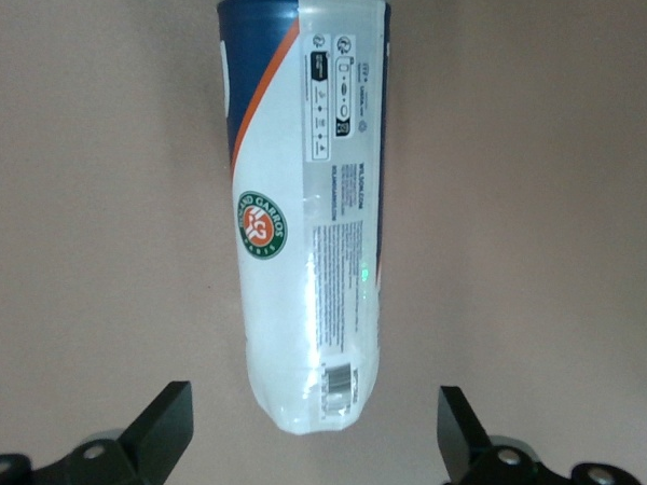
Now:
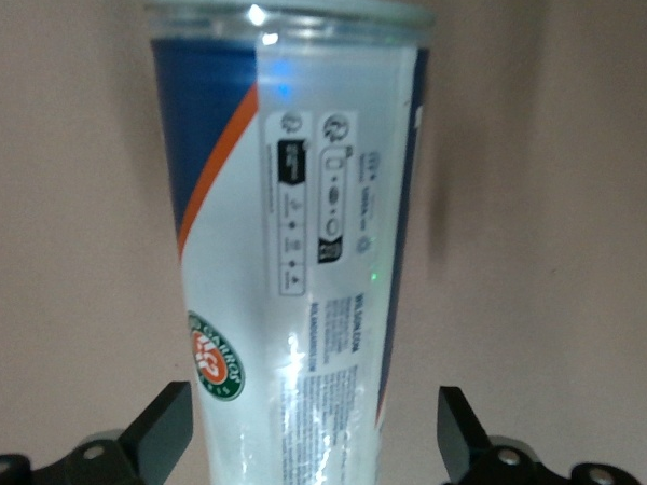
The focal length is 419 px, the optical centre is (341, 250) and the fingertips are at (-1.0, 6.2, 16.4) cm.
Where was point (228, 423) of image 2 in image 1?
[273, 277]
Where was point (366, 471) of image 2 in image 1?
[371, 324]
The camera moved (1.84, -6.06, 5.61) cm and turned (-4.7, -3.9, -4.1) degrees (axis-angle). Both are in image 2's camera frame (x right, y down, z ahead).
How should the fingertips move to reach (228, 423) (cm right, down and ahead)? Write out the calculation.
Same point in image 1: (273, 277)
Lens distortion: small
Without the rotation = (273, 277) rotated by (4.7, 3.9, 4.1) degrees = (302, 239)
Disparity in y = 239 - 423 = -184 px
Pixels from centre = 239 - 250 = -11 px
Depth = (focal length * move down - pixels from centre * move ahead) / disparity = (419 * (-6.06) - (-11) * 5.61) / (-184) = (-2539.14 - (-61.71)) / (-184) = -2477.43 / (-184) = 13.5 cm
Right of the camera = (x - centre x) * depth / focal length = (228 - 341) * 13.5 / 419 = -3.6 cm
Down from the camera = (y - centre y) * depth / focal length = (423 - 250) * 13.5 / 419 = 5.6 cm
From the fingertips = (right, down, depth) - fingertips = (-3.6, 5.6, 13.5) - (-1.0, 6.2, 16.4) = (-2.6, -0.6, -2.9) cm
Between the fingers? maybe
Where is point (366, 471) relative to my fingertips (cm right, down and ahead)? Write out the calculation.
Same point in image 1: (371, 324)
Lens distortion: small
Without the rotation = (371, 324) rotated by (4.7, 3.9, 4.1) degrees = (395, 292)
Disparity in y = 292 - 471 = -179 px
Pixels from centre = 292 - 250 = 42 px
Depth = (focal length * move down - pixels from centre * move ahead) / disparity = (419 * (-6.06) - 42 * 5.61) / (-179) = (-2539.14 - 235.62) / (-179) = -2774.76 / (-179) = 15.5 cm
Right of the camera = (x - centre x) * depth / focal length = (366 - 341) * 15.5 / 419 = 0.9 cm
Down from the camera = (y - centre y) * depth / focal length = (471 - 250) * 15.5 / 419 = 8.2 cm
From the fingertips = (right, down, depth) - fingertips = (0.9, 8.2, 15.5) - (-1.0, 6.2, 16.4) = (1.9, 2.0, -0.9) cm
Between the fingers? no
